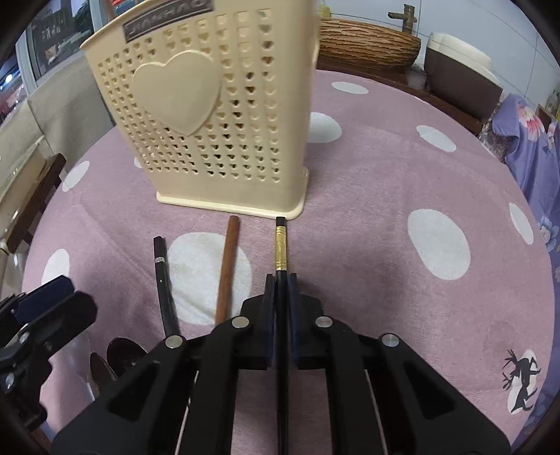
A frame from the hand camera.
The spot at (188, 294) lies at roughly 0.125 metres from the camera.
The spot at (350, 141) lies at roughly 0.213 metres from the camera.
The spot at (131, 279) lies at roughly 0.130 metres from the camera.
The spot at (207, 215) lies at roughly 0.161 metres from the camera.
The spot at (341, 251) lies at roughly 0.140 metres from the camera.
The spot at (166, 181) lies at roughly 0.152 metres from the camera.
